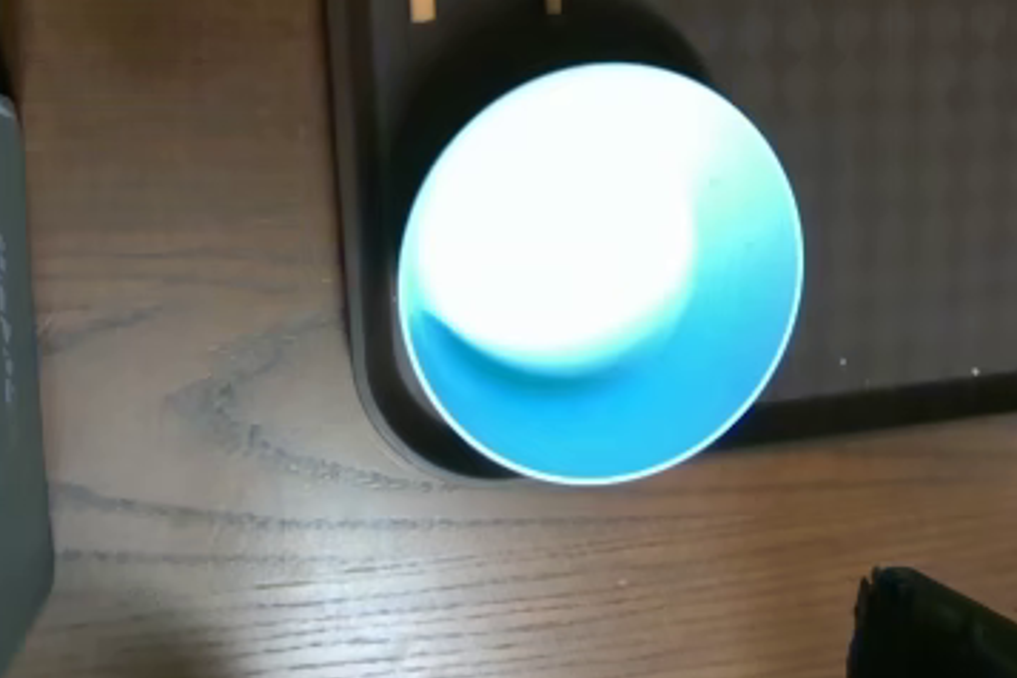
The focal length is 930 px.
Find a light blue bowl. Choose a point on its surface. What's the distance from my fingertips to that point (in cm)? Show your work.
Where the fingertips would meet: at (385, 630), depth ≈ 9.5 cm
Light blue bowl: at (596, 425), depth ≈ 28.9 cm
Ahead = object depth - fingertip depth = 28.9 - 9.5 = 19.4 cm
Right of the fingertips ≈ 6.4 cm
Down from the fingertips ≈ 0.5 cm
Total distance = sqrt(ahead^2 + right^2 + down^2) = sqrt(19.4^2 + 6.4^2 + 0.5^2) = 20.4 cm
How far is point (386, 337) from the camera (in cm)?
30.0
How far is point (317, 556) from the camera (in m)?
0.312
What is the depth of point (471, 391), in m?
0.287
